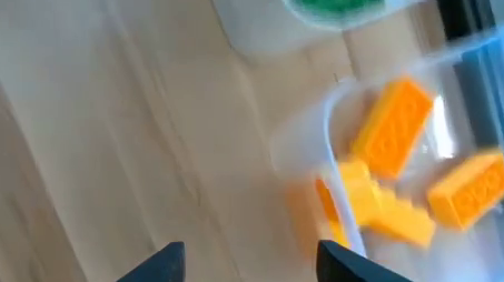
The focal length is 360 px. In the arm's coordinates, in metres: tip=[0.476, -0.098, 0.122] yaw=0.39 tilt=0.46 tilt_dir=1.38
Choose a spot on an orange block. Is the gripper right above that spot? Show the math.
Orange block: at (476, 185)
Spot straight below the gripper: (184, 228)
Offset right in the image ~ 0.228 m
Offset up in the image ~ 0.031 m
Image right, in the arm's axes = (cos(yaw), sin(yaw)) = (cos(0.39), sin(0.39)) = (0.925, 0.380)
Image up, in the arm's axes = (-sin(yaw), cos(yaw)) = (-0.380, 0.925)
Move = offset right * image right + offset up * image up = 0.228 * (0.925, 0.380) + 0.031 * (-0.380, 0.925) = (0.199, 0.115) m
Goal = tip + move = (0.476, -0.098) + (0.199, 0.115) = (0.675, 0.017) m
Distance to move = sqrt(0.199**2 + 0.115**2) = 0.230 m
Lined up (within 0.02 m)? 0.230 >= 0.02, so no
